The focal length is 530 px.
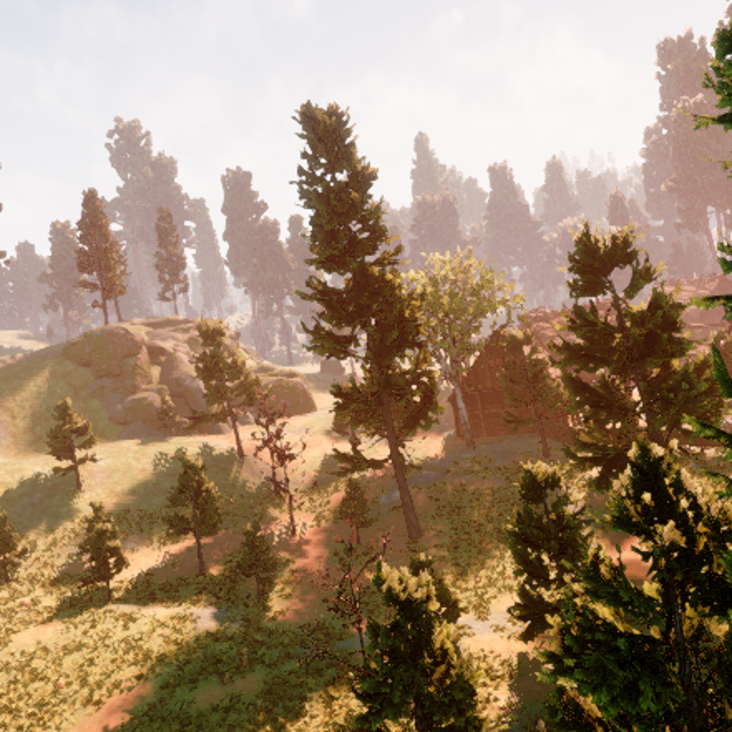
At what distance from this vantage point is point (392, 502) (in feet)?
116

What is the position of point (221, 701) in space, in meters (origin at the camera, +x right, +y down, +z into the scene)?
(-4.80, 10.93, 19.05)

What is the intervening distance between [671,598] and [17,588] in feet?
98.6

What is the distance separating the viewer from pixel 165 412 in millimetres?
47778

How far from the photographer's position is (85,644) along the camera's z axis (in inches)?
872

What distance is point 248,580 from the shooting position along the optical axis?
2895 centimetres

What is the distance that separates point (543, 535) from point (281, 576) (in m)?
17.0

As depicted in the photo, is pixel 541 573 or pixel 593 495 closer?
pixel 541 573

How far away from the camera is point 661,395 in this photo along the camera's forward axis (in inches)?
793

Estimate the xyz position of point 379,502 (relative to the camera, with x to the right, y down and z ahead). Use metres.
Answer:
(0.84, 8.51, 35.56)

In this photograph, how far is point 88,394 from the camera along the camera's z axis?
1954 inches

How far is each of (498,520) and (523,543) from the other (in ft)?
45.8

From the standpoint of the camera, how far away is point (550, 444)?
38920 mm

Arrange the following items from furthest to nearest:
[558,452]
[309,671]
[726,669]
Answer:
[558,452] → [309,671] → [726,669]

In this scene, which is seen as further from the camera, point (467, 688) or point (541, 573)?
point (541, 573)

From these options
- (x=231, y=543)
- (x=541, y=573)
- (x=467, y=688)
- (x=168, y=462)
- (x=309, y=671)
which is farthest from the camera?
(x=168, y=462)

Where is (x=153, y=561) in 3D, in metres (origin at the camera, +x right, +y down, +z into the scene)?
(-11.89, 10.69, 31.13)

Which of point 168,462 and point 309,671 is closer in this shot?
point 309,671

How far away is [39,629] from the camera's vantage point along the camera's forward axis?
908 inches

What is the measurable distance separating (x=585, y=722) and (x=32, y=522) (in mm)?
34987

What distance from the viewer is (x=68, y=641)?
22332 millimetres

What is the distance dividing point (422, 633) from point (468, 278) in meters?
49.6

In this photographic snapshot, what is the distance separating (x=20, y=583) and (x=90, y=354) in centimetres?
2728
